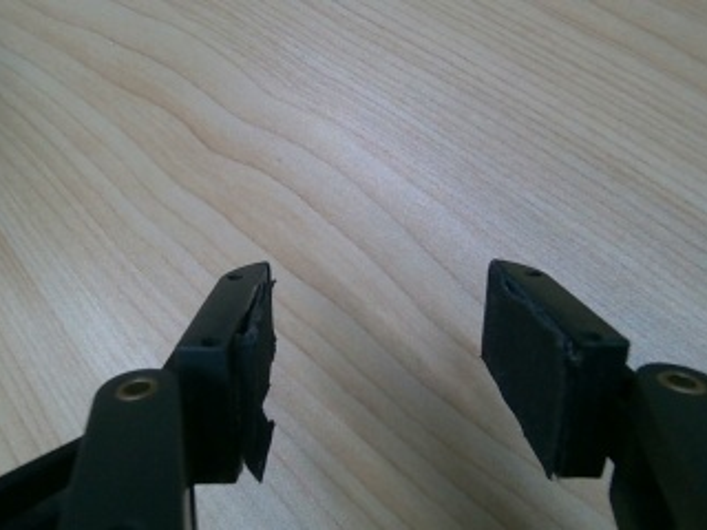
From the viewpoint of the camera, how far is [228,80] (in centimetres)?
16.3

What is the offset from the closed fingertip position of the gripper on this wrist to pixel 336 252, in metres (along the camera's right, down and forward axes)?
(-0.010, -0.012, 0.024)

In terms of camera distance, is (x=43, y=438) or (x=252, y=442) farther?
(x=43, y=438)

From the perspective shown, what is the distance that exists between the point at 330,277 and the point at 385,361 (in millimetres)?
28

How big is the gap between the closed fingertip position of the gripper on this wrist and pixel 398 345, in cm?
1.9

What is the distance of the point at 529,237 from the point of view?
5.21 inches

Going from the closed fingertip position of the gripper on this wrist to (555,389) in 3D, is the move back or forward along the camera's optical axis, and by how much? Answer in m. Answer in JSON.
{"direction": "back", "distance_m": 0.039}

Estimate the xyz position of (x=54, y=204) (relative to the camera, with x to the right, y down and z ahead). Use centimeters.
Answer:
(-9.9, -2.0, 15.5)

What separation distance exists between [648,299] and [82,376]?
154mm

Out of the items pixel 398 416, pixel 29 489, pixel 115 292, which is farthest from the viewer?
pixel 115 292

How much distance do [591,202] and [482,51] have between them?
0.198 feet

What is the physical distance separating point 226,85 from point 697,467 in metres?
0.160

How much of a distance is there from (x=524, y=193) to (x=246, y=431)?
0.333ft

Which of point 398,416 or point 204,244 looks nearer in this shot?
point 398,416

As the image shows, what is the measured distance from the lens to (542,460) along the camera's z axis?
0.259 ft

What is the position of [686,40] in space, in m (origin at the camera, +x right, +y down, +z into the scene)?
(0.101, -0.068, 0.148)

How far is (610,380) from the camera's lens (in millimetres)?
70

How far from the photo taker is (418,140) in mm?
146

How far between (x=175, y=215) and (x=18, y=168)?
0.065 meters

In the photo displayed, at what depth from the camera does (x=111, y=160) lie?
15.8 centimetres

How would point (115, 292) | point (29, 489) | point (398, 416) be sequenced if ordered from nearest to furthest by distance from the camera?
point (29, 489), point (398, 416), point (115, 292)

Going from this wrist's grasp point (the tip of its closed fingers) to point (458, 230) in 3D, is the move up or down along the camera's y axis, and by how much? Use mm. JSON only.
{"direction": "up", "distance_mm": 18}

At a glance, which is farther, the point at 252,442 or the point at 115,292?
the point at 115,292

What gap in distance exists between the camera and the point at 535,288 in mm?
85

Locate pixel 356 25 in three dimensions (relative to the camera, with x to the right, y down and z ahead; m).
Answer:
(0.001, -0.083, 0.165)

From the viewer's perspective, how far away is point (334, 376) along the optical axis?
0.125m

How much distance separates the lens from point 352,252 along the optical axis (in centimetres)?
13.6
